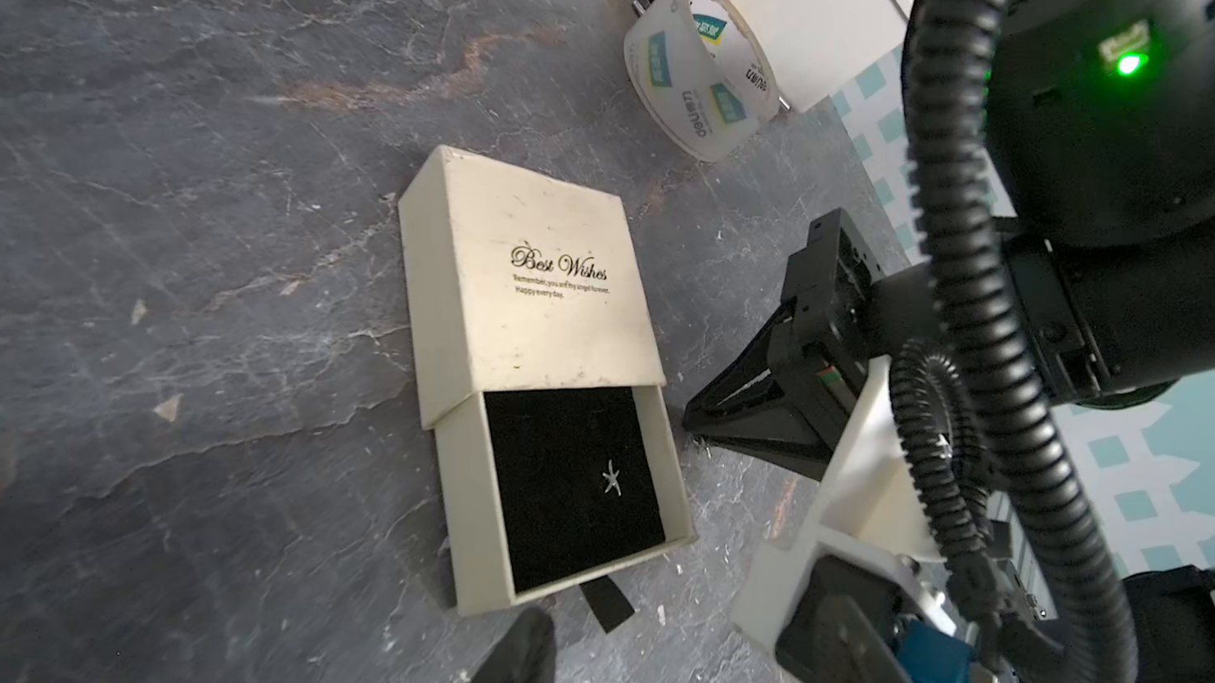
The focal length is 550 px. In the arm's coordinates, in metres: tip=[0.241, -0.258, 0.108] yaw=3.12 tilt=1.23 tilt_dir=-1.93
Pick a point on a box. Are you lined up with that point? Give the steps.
Box: at (537, 359)
Going straight down, the gripper lands at: (442, 680)
Offset right in the picture ≈ -0.008 m, after correcting for the viewing angle (in raw pixels, the point is right of the landing spot)
Offset up in the picture ≈ 0.079 m
Picture right, in the arm's axes = (cos(yaw), sin(yaw)) = (cos(3.12), sin(3.12)) = (-1.000, 0.022)
Picture up, in the arm's axes = (-sin(yaw), cos(yaw)) = (-0.022, -1.000)
Move = offset right × picture right + offset up × picture up = -0.008 × (-1.000, 0.022) + 0.079 × (-0.022, -1.000) = (0.006, -0.079) m
Goal = tip + move = (0.241, -0.258) + (0.006, -0.079) = (0.247, -0.337) m
Distance to move = √(0.006² + (-0.079)²) = 0.079 m
Lined up (within 0.02 m)? 0.079 ≥ 0.02, so no
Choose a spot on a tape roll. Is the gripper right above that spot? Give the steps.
Tape roll: at (695, 60)
Going straight down, the gripper lands at: (442, 680)
Offset right in the picture ≈ 0.054 m
Offset up in the picture ≈ 0.299 m
Picture right, in the arm's axes = (cos(yaw), sin(yaw)) = (cos(3.12), sin(3.12)) = (-1.000, 0.022)
Picture up, in the arm's axes = (-sin(yaw), cos(yaw)) = (-0.022, -1.000)
Move = offset right × picture right + offset up × picture up = 0.054 × (-1.000, 0.022) + 0.299 × (-0.022, -1.000) = (-0.061, -0.298) m
Goal = tip + move = (0.241, -0.258) + (-0.061, -0.298) = (0.180, -0.556) m
Distance to move = √((-0.061)² + (-0.298)²) = 0.304 m
Lined up (within 0.02 m)? 0.304 ≥ 0.02, so no
